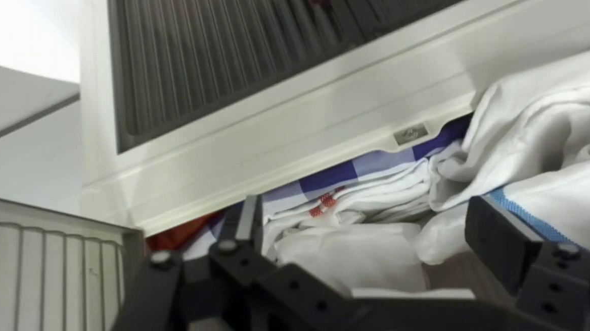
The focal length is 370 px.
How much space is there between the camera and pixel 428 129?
0.233 m

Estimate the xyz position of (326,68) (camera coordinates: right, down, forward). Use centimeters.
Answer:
(2.3, -7.0, 26.6)

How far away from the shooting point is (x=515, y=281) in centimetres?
12.9

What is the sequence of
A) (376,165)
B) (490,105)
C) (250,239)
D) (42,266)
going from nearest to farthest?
1. (250,239)
2. (42,266)
3. (490,105)
4. (376,165)

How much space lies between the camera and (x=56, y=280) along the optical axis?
198mm

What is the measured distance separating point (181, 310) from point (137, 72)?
0.278m

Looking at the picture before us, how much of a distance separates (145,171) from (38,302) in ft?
0.359

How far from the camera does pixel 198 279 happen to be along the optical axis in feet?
0.353

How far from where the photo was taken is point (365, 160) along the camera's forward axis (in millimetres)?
275

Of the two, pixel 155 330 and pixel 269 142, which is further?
pixel 269 142

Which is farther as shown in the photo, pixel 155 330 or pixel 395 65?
pixel 395 65

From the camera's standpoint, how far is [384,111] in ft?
0.791

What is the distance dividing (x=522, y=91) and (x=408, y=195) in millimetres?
104

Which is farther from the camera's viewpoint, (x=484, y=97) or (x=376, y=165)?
(x=376, y=165)

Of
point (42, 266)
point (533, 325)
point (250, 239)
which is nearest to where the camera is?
point (533, 325)

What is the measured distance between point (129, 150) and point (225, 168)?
86 millimetres

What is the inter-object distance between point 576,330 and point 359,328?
4.6cm

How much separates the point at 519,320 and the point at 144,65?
0.328m

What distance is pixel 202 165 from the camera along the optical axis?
0.261 m

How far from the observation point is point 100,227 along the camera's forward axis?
0.232 meters

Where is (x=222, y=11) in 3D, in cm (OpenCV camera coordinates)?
(-6.3, -13.5, 32.4)

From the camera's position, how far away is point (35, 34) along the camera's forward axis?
46.3 cm

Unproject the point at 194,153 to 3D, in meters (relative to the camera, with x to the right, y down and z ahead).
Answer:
(-0.073, -0.009, 0.267)
